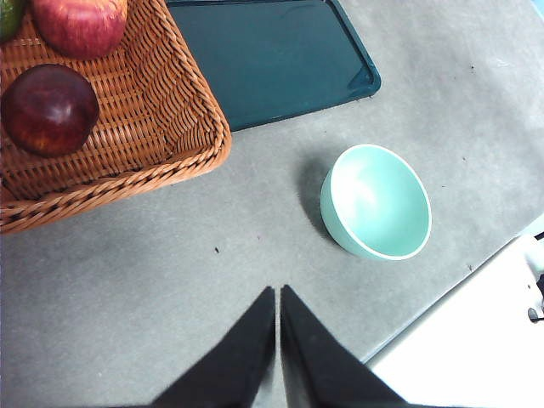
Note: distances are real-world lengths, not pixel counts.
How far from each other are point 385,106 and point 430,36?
20.3 cm

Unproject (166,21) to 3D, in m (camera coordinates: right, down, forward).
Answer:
(-0.095, -0.154, 0.327)

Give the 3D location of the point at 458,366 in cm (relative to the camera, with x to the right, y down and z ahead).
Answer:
(19.4, 17.5, 41.7)

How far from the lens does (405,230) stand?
407mm

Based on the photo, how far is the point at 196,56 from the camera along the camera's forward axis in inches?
15.89

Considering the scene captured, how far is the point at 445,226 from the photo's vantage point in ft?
1.590

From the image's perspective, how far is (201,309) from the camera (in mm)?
320

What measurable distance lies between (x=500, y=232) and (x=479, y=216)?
38mm

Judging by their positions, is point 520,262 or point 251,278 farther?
point 520,262

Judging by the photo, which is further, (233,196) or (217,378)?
(233,196)

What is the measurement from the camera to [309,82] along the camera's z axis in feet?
1.517

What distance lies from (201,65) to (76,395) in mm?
313

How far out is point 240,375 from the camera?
0.075 meters

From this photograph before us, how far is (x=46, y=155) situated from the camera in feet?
0.929

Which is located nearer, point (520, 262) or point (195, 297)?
point (195, 297)

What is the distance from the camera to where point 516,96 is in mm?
677

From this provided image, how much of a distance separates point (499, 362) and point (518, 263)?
145mm

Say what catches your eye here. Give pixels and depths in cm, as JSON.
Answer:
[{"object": "wicker basket", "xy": [161, 145], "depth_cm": 34.8}, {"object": "dark maroon plum", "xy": [50, 108], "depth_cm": 25.6}]
